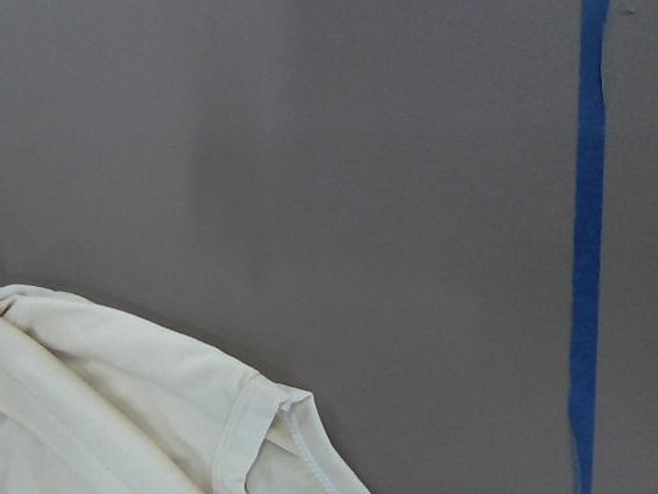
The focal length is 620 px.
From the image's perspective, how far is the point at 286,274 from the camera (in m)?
0.28

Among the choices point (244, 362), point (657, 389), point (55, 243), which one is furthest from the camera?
point (55, 243)

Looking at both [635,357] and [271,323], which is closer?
[635,357]

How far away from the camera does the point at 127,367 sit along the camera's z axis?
0.30m

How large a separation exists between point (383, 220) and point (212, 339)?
0.10 metres

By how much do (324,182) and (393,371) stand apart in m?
0.09

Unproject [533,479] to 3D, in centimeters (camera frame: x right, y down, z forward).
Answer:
(8.1, 9.3, 25.3)

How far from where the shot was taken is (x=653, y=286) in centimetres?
23.4

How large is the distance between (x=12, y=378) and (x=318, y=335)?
14.9cm

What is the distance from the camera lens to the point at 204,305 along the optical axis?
28.9 cm

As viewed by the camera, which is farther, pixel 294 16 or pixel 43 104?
pixel 43 104

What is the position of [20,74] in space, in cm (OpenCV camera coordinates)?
(-15.4, -8.6, 30.2)

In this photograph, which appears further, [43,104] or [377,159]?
[43,104]

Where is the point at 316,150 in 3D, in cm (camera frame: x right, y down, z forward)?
(-0.5, -4.2, 26.6)

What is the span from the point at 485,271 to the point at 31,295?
22.1 centimetres

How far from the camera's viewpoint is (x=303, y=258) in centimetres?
27.2

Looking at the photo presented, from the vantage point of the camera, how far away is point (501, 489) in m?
0.26

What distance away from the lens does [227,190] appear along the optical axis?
279mm

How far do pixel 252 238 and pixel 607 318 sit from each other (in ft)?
0.49

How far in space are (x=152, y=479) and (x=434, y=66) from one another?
0.22 m

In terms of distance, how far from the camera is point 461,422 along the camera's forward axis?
0.849 feet

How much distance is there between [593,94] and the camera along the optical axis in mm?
234

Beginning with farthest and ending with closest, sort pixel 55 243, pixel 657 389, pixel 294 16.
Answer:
pixel 55 243
pixel 294 16
pixel 657 389
